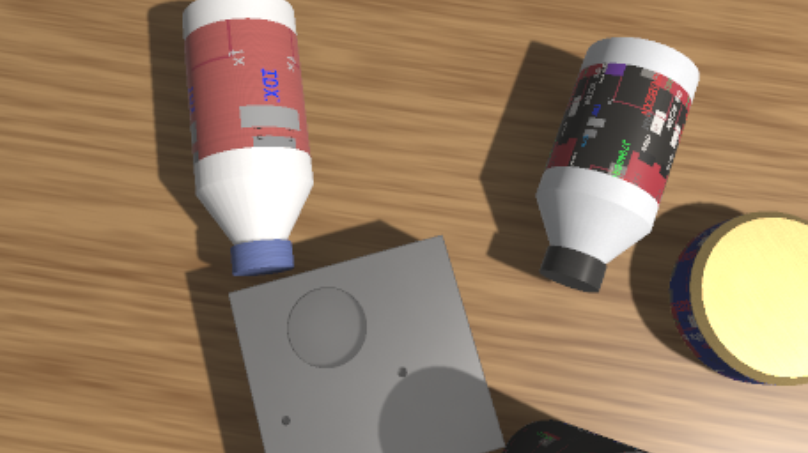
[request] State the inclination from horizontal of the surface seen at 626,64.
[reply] 26 deg
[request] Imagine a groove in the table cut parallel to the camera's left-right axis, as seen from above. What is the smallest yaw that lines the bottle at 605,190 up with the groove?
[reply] 69 deg
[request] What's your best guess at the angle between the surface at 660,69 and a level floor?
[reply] 6 deg
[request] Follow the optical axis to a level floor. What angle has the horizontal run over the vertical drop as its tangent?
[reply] 10 deg
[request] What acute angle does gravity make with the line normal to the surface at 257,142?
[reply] 14 deg
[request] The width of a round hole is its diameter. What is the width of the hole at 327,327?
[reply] 0.04 metres
